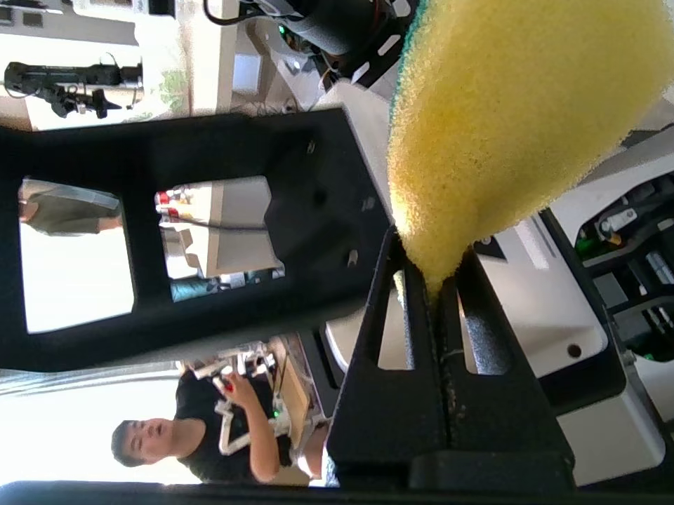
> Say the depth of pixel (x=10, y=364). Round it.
14 centimetres
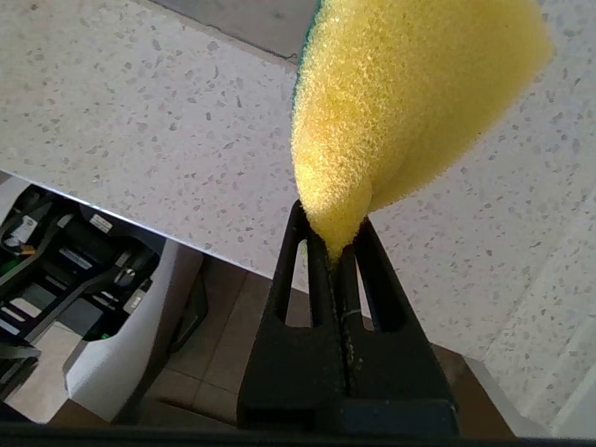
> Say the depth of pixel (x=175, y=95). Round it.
19 centimetres
